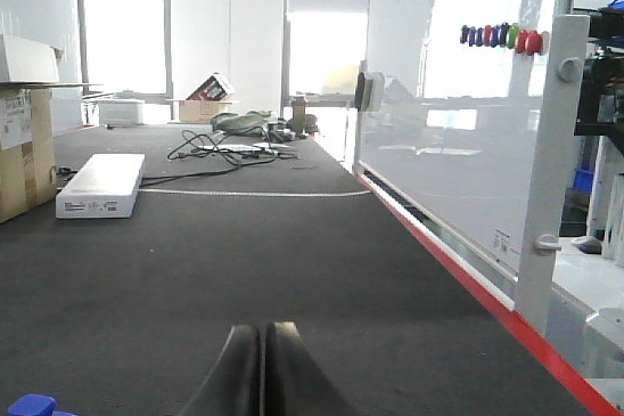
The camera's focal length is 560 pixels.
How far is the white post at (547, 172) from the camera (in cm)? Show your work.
True size ≈ 4.5 cm
Edges: (532, 170), (572, 176)
Size in the image = √((572 - 532)² + (176 - 170)²) = 40 px
Distance from the camera = focal length × true size / size in the image = 560 × 4.5 / 40 = 63.0 cm
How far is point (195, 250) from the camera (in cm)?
89.9
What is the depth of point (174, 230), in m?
1.017
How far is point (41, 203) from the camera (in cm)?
117.3
